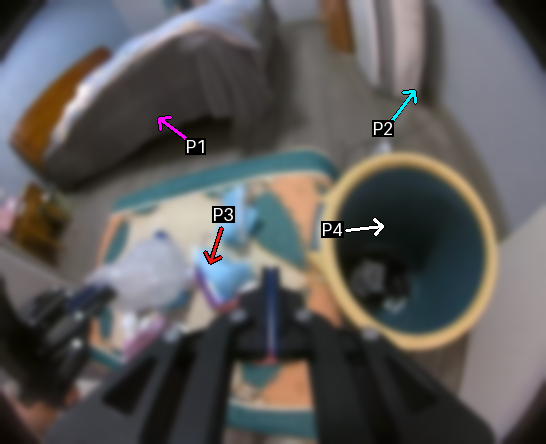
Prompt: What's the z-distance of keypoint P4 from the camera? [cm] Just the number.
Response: 36.7

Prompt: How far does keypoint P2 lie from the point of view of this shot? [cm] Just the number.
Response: 61.5

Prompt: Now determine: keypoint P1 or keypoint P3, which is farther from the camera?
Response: keypoint P1

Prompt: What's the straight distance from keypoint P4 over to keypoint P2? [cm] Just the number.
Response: 75.6

